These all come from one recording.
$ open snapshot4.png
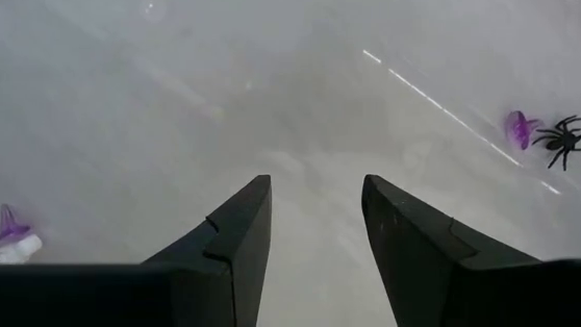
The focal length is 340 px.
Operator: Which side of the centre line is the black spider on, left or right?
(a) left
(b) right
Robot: b
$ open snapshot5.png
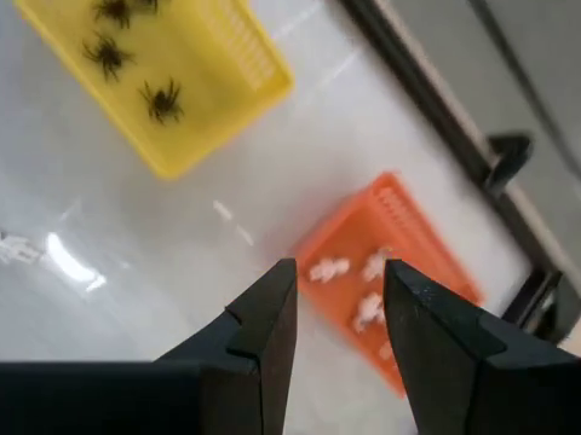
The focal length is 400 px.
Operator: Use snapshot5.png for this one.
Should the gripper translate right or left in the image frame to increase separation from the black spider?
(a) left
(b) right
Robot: b
